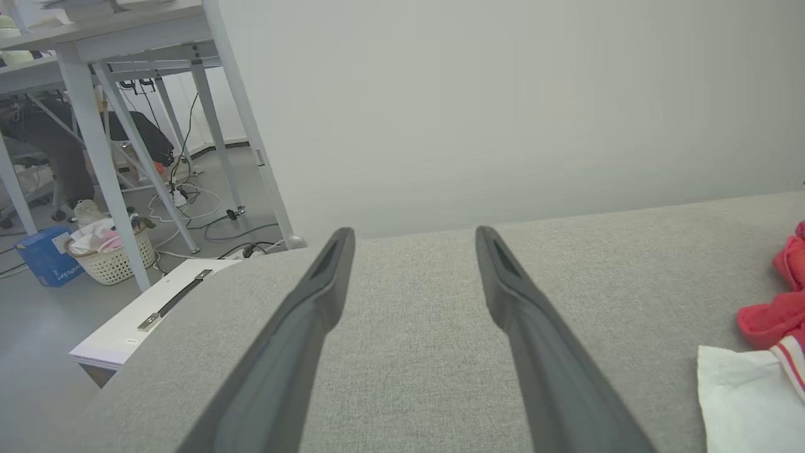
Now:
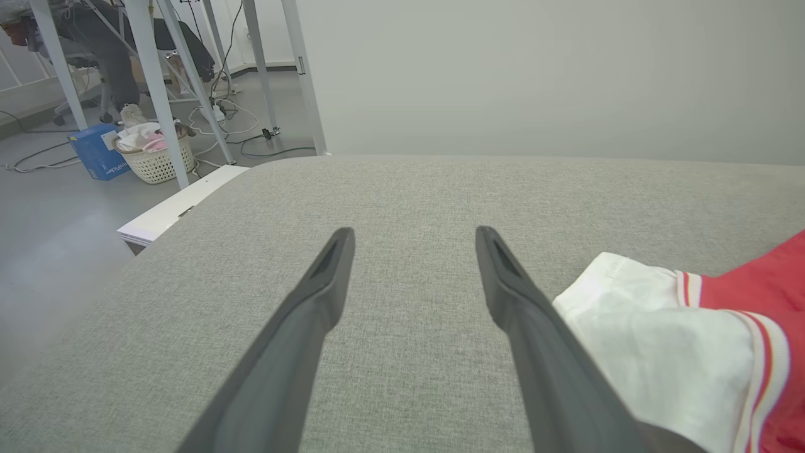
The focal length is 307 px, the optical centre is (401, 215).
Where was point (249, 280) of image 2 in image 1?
hidden
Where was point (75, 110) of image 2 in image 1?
[23, 215]
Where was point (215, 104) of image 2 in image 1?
[175, 189]
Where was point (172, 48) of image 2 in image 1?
[125, 138]
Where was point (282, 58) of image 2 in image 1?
[239, 135]
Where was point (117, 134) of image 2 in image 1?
[70, 236]
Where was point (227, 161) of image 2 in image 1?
[191, 249]
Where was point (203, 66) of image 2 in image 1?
[161, 152]
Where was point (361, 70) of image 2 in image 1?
[320, 157]
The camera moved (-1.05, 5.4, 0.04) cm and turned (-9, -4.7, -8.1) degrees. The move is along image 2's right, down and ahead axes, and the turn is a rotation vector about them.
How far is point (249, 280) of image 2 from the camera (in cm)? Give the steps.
Match in image 1: hidden, so can't triangulate
Estimated depth ≈ 25.6 cm
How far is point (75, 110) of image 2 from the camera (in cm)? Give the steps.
Match in image 1: (23, 215)
Lens distortion: too large to triangulate
Estimated depth ≈ 122.5 cm
